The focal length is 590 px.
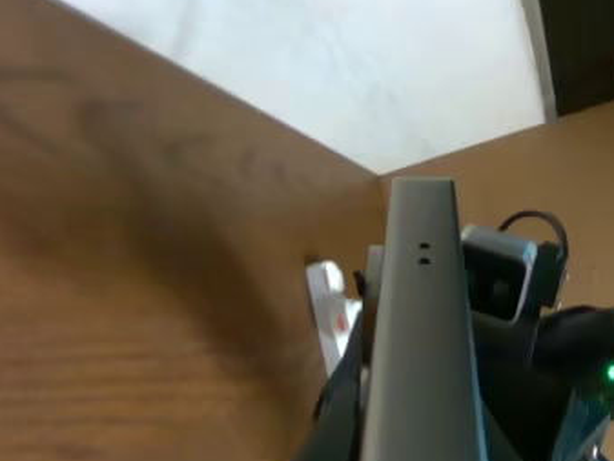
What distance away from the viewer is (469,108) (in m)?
0.937

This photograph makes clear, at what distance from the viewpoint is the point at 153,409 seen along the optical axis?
1.616ft

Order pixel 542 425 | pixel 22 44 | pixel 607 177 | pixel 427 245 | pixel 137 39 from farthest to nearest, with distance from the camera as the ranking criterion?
pixel 607 177
pixel 137 39
pixel 22 44
pixel 542 425
pixel 427 245

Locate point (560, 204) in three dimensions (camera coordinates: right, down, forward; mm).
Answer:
(477, -47, 1054)

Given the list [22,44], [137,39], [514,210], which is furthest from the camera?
[514,210]

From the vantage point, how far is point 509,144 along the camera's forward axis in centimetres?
111.6

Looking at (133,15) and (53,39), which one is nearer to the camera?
(53,39)

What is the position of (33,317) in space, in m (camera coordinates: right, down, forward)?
(-0.172, 0.056, 0.419)

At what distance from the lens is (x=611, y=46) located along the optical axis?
0.988m

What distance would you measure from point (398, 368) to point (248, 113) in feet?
2.395

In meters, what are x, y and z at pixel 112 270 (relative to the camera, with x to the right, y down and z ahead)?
(-0.147, 0.030, 0.492)

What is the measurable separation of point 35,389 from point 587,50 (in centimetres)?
98.3

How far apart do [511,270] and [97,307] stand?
31.2cm

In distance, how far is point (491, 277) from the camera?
300 millimetres

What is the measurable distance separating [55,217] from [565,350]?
0.363m

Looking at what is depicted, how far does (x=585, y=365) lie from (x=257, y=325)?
1.265ft

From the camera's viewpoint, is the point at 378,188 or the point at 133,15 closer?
the point at 133,15

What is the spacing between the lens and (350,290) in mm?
940

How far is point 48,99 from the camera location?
0.481 m

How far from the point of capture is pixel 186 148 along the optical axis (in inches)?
24.83

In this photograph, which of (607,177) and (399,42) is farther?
(607,177)

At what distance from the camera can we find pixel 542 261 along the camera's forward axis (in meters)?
0.291

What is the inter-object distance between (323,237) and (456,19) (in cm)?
38.0
